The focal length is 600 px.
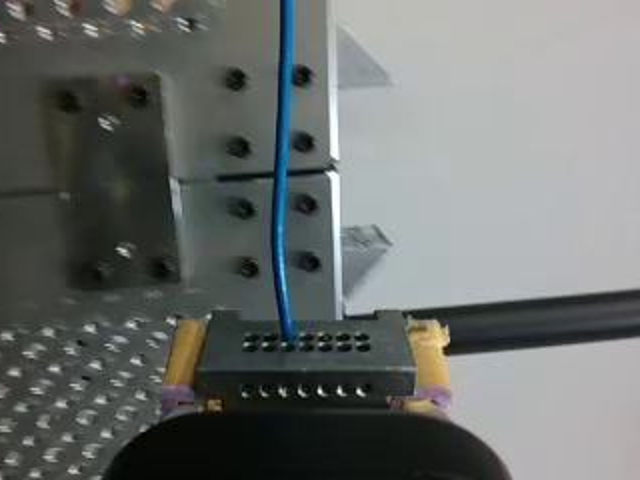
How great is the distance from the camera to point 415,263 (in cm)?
34.7

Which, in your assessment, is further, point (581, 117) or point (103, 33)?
point (581, 117)

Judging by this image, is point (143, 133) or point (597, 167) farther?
point (597, 167)

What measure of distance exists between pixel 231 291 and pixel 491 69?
0.177 meters

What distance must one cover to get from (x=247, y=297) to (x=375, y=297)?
0.086 meters

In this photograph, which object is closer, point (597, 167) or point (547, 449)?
point (597, 167)

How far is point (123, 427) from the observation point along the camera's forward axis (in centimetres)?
31.0

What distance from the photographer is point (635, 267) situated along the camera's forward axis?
1.188ft

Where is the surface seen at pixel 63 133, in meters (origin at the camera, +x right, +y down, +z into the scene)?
(-0.115, -0.048, 0.269)

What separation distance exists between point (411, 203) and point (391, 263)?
0.119 ft

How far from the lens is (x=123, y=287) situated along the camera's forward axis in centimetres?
28.7

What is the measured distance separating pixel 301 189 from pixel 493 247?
4.99 inches

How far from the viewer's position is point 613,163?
342mm

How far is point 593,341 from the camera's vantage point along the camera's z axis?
14.14 inches

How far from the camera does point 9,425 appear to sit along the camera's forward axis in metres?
0.306

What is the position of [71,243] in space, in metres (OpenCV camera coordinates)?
(-0.118, 0.001, 0.282)

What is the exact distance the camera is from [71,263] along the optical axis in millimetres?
286

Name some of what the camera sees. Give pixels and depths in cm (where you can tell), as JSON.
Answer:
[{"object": "black connector", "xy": [305, 359]}, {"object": "black hose", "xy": [575, 309], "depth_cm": 35.9}]
